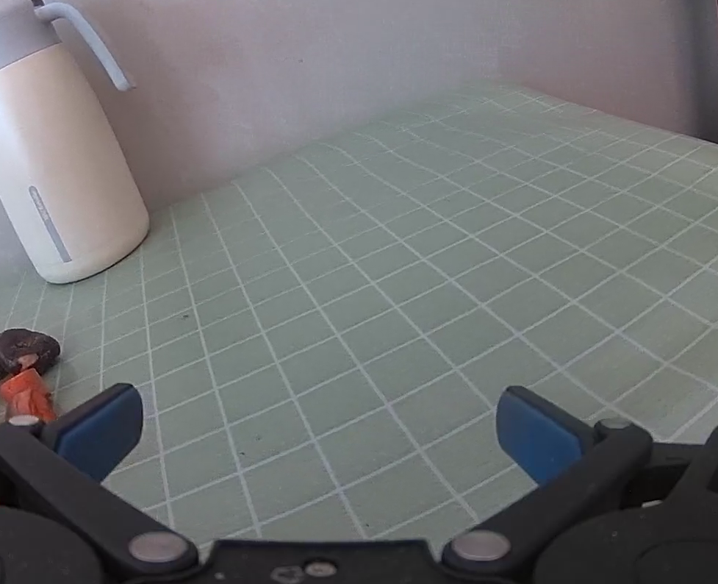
Q: Quick one: depth of point x=73, y=441?
A. 93 mm
B. 175 mm
A: A. 93 mm
Q: How far is point x=73, y=441 away from point x=192, y=412?
A. 187 mm
B. 91 mm
A: A. 187 mm
Q: What's the front-to-back distance from point x=584, y=331 to point x=321, y=120, relative to the camera?
A. 247 mm
B. 354 mm
A: B. 354 mm
